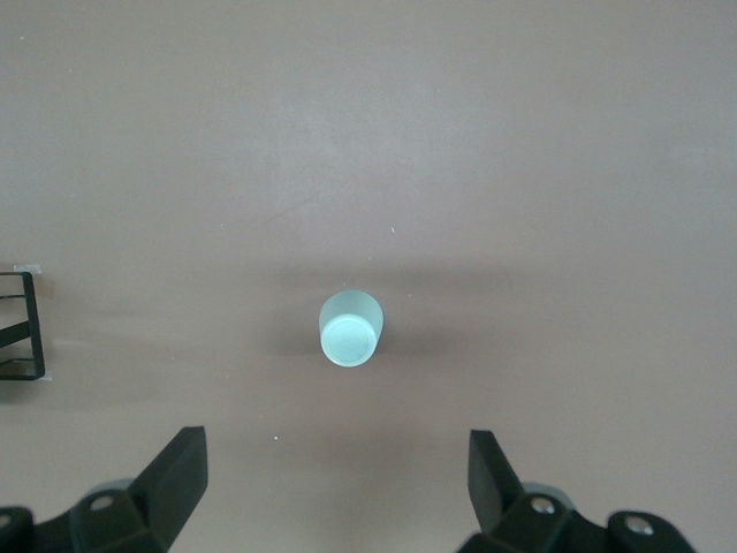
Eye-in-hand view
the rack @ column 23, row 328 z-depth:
0.512 meters
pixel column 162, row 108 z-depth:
0.491 meters
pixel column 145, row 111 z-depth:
0.491 meters
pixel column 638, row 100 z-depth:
0.495 meters
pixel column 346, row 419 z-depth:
0.558 meters
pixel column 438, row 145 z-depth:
0.501 meters
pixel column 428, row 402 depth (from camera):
0.555 meters
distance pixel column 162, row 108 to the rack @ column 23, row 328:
0.302 meters
